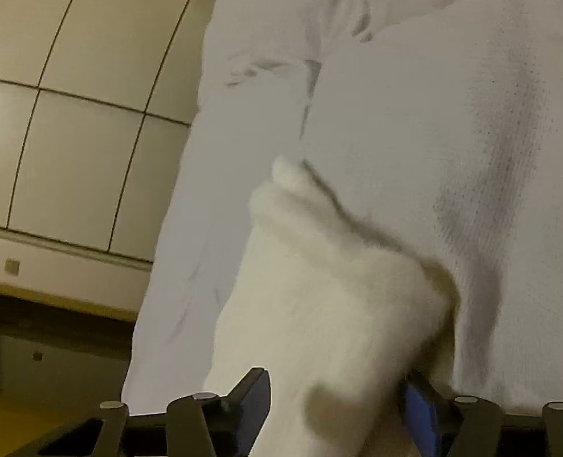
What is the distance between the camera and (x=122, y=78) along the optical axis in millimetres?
2065

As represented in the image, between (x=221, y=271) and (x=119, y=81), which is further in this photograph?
(x=119, y=81)

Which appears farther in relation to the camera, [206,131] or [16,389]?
[16,389]

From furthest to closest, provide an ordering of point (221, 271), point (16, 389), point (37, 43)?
point (16, 389) > point (37, 43) > point (221, 271)

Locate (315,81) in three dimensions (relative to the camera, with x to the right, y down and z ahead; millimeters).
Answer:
(29, -141, 386)

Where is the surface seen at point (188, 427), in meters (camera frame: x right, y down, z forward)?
(-0.021, 0.042, 0.083)

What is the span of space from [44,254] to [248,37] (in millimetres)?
2105

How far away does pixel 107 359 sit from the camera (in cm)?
344.7

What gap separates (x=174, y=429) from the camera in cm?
8.2

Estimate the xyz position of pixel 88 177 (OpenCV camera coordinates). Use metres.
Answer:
(-1.066, -0.302, 2.162)

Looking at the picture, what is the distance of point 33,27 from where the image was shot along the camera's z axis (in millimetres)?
1833

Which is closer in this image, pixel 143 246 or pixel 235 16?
pixel 235 16

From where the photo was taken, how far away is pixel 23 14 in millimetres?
1785

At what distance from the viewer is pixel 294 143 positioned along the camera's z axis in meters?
0.376

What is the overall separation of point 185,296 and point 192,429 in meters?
0.588

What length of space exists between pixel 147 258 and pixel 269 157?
82.39 inches

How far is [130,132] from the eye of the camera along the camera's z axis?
7.086ft

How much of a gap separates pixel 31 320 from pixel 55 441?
399.5cm

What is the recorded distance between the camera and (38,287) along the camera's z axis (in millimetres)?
2165

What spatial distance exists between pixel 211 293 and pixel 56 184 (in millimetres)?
2012

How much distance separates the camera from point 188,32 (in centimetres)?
208.7

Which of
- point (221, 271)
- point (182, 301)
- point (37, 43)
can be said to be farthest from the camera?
point (37, 43)

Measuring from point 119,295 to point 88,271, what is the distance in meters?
0.231
